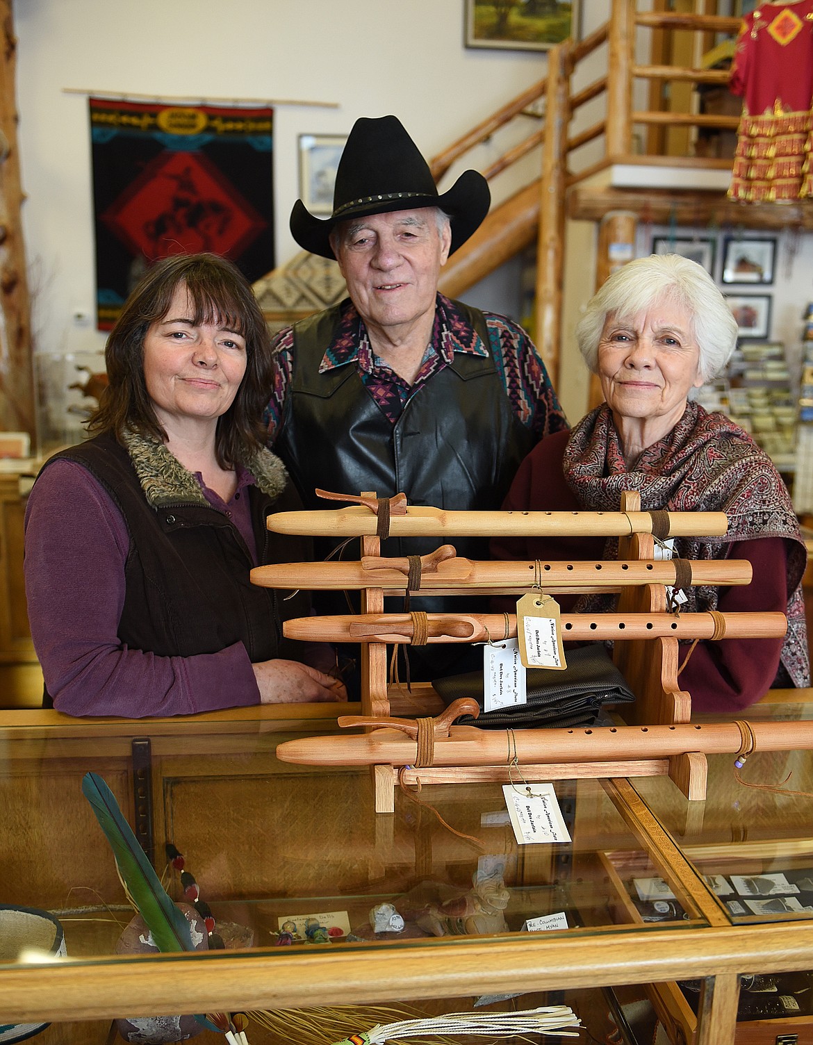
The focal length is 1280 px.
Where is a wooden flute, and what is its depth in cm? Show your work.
Pixel: (508, 629)
Opposite edges: (282, 629), (784, 625)
Size in pixels = √((784 − 282)² + (629 − 625)²) = 502 px
Actual size ≈ 59.3 cm
Distance = focal length × actual size / size in pixels = 1280 × 59.3 / 502 = 151.2 cm
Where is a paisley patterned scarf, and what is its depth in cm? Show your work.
Pixel: (695, 486)
Opposite edges: (586, 417), (804, 603)
Size in pixels = √((804 − 586)² + (603 − 417)²) = 287 px
Actual size ≈ 38.6 cm
Distance = focal length × actual size / size in pixels = 1280 × 38.6 / 287 = 172.2 cm
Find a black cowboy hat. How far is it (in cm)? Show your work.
Pixel: (389, 187)
Opposite edges: (297, 200), (487, 183)
Size in pixels = √((487 − 297)² + (200 − 183)²) = 191 px
Actual size ≈ 29.6 cm
Distance = focal length × actual size / size in pixels = 1280 × 29.6 / 191 = 198.4 cm
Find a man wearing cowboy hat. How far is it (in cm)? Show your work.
Pixel: (404, 350)
Opposite edges: (374, 120), (433, 601)
Size in pixels = √((433 − 374)² + (601 − 120)²) = 485 px
Actual size ≈ 78.7 cm
Distance = focal length × actual size / size in pixels = 1280 × 78.7 / 485 = 207.7 cm
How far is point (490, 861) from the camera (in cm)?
139.7
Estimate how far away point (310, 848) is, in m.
1.431
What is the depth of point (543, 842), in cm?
140.9
